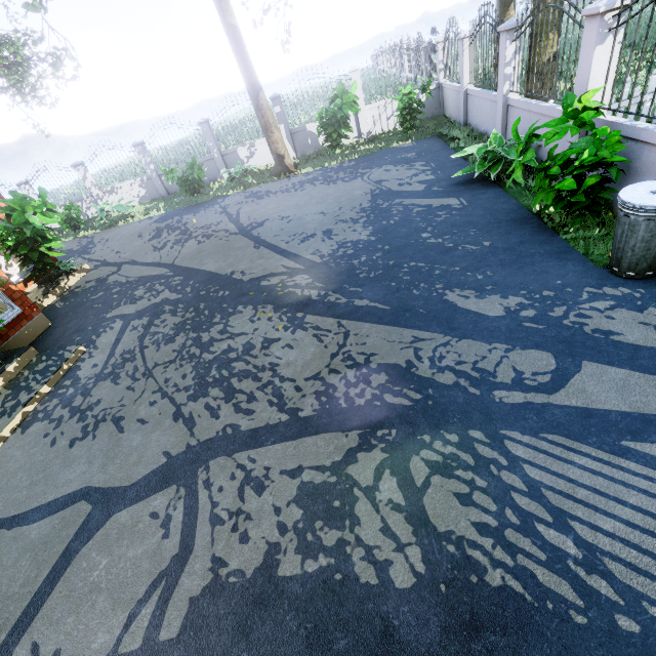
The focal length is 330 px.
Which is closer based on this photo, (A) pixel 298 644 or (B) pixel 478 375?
(A) pixel 298 644

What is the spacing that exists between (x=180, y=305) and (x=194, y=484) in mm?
4183

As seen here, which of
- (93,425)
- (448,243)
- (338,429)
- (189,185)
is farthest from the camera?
(189,185)

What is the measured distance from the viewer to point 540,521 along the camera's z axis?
7.80 feet

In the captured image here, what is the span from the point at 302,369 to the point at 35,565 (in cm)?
324

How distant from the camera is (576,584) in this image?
2.08m

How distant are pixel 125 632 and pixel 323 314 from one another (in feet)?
12.9

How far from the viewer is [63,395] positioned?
17.4 ft

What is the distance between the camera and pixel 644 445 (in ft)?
8.43

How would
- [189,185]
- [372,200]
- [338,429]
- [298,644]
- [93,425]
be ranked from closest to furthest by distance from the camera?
[298,644]
[338,429]
[93,425]
[372,200]
[189,185]

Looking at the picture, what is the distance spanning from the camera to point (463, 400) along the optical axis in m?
3.30

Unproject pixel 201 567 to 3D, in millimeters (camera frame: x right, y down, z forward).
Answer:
(-1062, 2008, 2752)

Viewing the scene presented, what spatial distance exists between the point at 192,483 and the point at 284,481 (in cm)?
103

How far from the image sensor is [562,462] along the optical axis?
263 cm

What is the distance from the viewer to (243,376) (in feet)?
14.7

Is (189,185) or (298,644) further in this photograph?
(189,185)

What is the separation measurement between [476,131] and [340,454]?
35.5 ft

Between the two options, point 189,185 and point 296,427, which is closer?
point 296,427

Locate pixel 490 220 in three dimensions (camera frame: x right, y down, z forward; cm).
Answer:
(294, -194, 594)

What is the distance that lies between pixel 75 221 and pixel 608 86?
18178 mm

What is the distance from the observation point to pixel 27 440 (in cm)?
466

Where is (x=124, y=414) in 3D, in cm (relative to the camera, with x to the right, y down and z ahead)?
(-281, 119, 452)

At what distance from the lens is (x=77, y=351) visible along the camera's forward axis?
6.11 m
